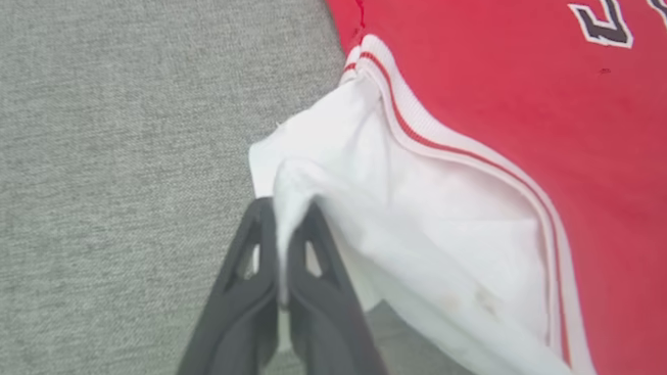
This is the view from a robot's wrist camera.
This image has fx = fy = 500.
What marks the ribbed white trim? A thin red stripe runs along the white trim.
Depth to the spot at pixel (183, 111), please. Tell me briefly. About 17.2 cm from the camera.
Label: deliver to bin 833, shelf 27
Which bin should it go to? Bin 833
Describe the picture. A dark two-fingered gripper holds white cloth beside a red garment with white trim, on a grey woven surface.
Estimate the camera's range to the spot at pixel (207, 97). Answer in a sentence. The depth is 17.5 cm.
What depth would a depth sensor at the camera report for the spot at pixel (48, 301)? Tell me briefly. Close to 14.3 cm.
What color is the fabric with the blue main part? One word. Red
what depth is the point @ (575, 49) at
Tell me briefly. Maybe 20.2 cm.
